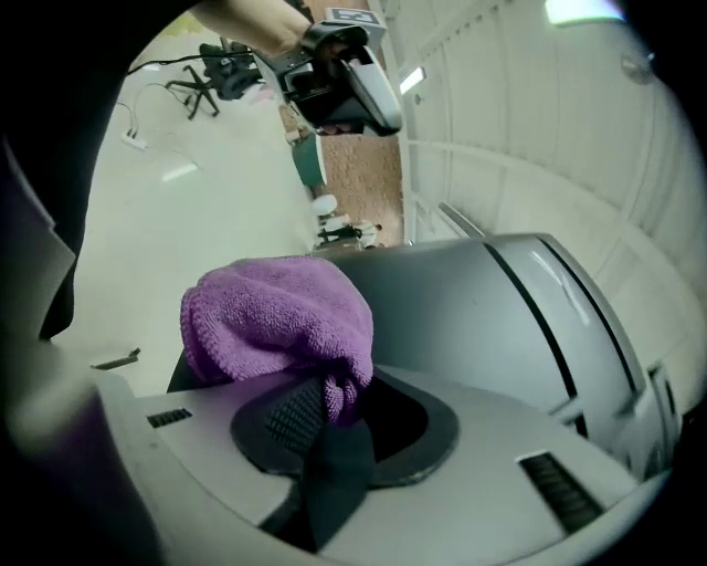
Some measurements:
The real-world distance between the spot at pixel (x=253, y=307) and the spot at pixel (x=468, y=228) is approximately 7.9 feet.
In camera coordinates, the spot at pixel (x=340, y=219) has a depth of 13.8 feet.
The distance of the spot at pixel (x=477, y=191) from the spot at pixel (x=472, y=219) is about 1.3 feet.
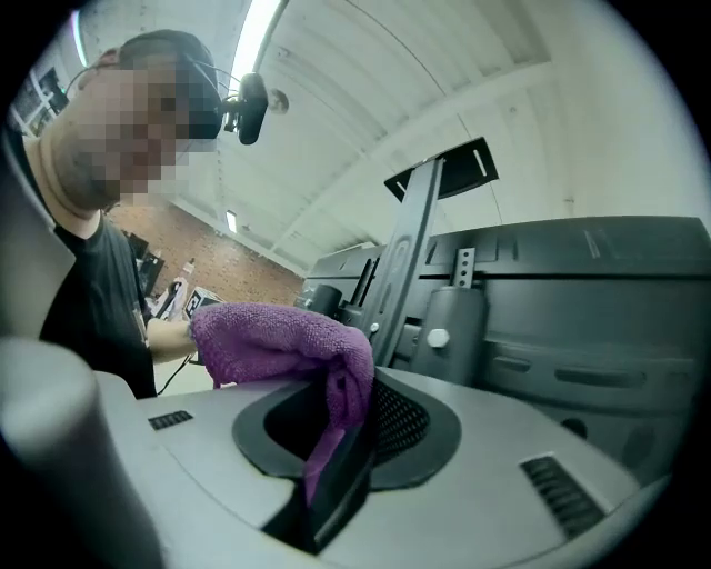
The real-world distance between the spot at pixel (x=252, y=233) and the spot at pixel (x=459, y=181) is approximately 14.7 feet.
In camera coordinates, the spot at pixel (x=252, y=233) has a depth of 12.1 feet.
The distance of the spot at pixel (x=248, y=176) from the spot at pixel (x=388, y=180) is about 8.3 feet.
